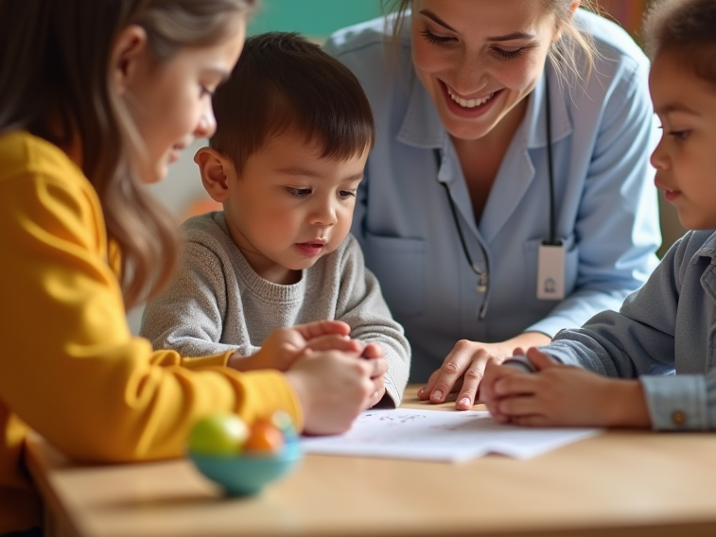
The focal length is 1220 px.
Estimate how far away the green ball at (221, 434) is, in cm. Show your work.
Opposite edges: (188, 434), (248, 434)
Actual span ~ 4.3 cm
Span in the image = 248 - 188 = 60 px
Depth = focal length * actual span / span in the image = 1220 * 4.3 / 60 = 87.4 cm
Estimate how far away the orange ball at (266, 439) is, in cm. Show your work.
Opposite edges: (245, 441), (284, 441)
Actual span ~ 2.8 cm
Span in the image = 284 - 245 = 39 px
Depth = focal length * actual span / span in the image = 1220 * 2.8 / 39 = 87.6 cm
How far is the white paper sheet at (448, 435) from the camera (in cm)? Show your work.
Opposite edges: (305, 437), (556, 448)
Actual span ~ 22.3 cm
Span in the image = sqrt((556 - 305)**2 + (448 - 437)**2) = 251 px
Depth = focal length * actual span / span in the image = 1220 * 22.3 / 251 = 108.4 cm
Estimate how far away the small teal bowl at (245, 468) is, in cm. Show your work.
Opposite edges: (191, 461), (302, 448)
Actual span ~ 7.8 cm
Span in the image = sqrt((302 - 191)**2 + (461 - 448)**2) = 112 px
Depth = focal length * actual span / span in the image = 1220 * 7.8 / 112 = 85.0 cm
